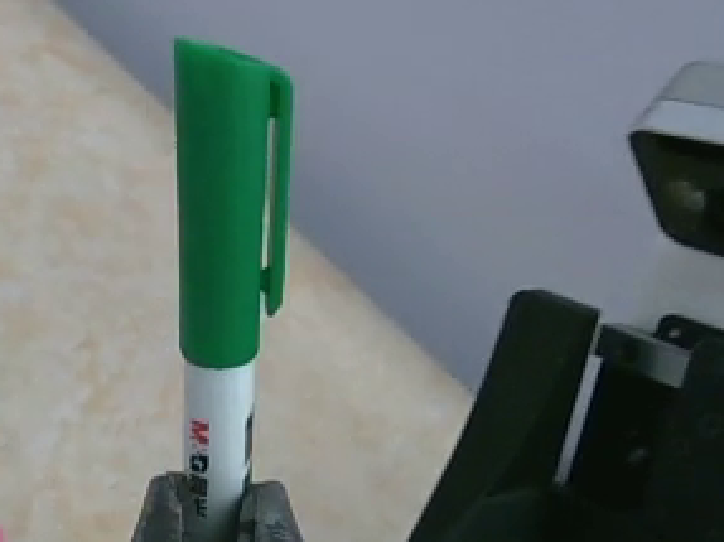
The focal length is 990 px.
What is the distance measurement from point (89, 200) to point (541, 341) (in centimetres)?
48.9

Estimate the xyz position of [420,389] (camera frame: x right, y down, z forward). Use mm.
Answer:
(43, 92, 765)

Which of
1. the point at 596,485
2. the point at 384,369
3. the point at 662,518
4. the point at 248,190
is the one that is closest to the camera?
the point at 248,190

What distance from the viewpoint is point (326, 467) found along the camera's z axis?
0.627 metres

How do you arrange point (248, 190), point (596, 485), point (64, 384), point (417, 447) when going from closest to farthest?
point (248, 190), point (596, 485), point (64, 384), point (417, 447)

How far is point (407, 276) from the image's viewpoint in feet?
2.824

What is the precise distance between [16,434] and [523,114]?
1.551ft

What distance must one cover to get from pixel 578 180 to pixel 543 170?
2.8cm

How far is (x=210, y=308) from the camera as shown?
127mm

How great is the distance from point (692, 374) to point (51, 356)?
0.395 meters

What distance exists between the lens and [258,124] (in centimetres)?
11.9

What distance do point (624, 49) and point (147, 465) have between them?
0.461m

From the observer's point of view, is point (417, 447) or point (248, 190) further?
point (417, 447)

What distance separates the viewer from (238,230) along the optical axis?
0.123 metres

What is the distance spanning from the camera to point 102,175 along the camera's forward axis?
714 mm

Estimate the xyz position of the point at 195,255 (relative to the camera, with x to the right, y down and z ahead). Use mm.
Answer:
(-21, -2, 125)

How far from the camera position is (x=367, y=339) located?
2.530 feet

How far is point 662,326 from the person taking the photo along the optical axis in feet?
0.855

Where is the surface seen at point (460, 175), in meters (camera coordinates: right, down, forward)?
(0.076, -0.075, 0.823)

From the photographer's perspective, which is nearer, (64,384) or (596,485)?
(596,485)

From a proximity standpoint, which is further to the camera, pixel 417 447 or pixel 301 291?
pixel 301 291

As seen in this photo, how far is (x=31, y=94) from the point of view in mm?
734

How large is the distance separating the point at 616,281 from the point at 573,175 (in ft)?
0.291
